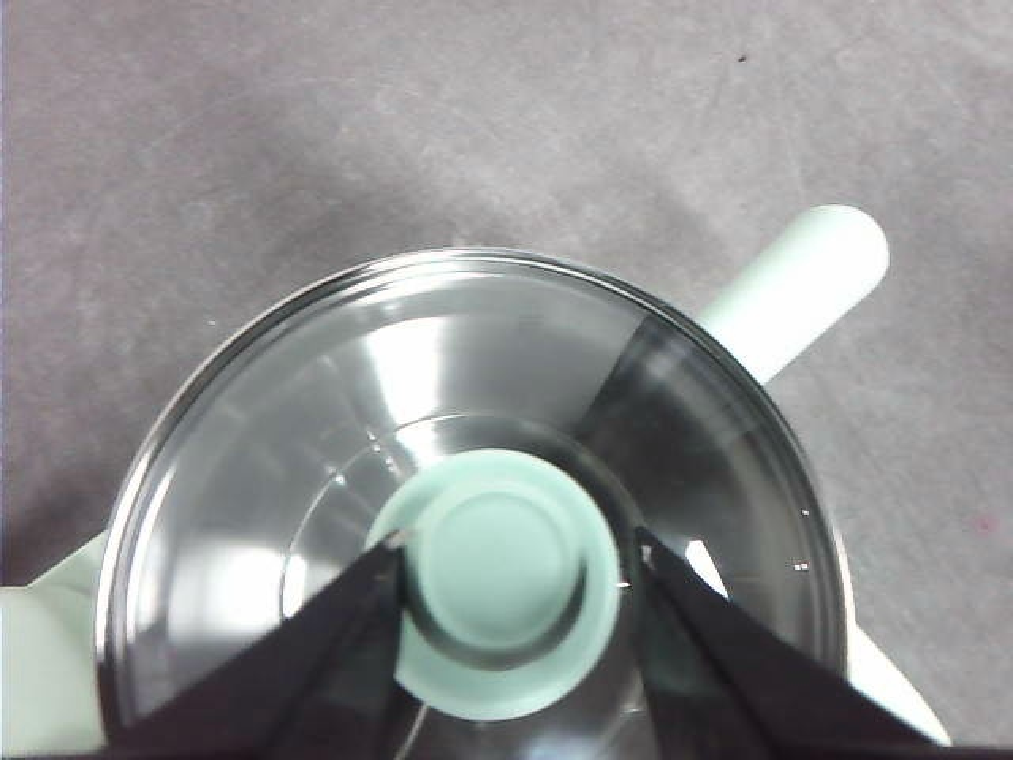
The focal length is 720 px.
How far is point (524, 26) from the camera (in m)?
0.383
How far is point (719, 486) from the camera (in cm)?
18.8
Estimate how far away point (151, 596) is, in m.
0.157
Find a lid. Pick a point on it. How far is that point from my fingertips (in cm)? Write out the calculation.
Where the fingertips would meet: pixel (524, 553), depth ≈ 12.3 cm
Lid: pixel (405, 363), depth ≈ 19.0 cm
Ahead = object depth − fingertip depth = 19.0 − 12.3 = 6.7 cm
Right of the fingertips ≈ -3.1 cm
Down from the fingertips ≈ -3.4 cm
Straight-line distance = √(ahead² + right² + down²) = √(6.7² + (-3.1)² + (-3.4)²) = 8.1 cm
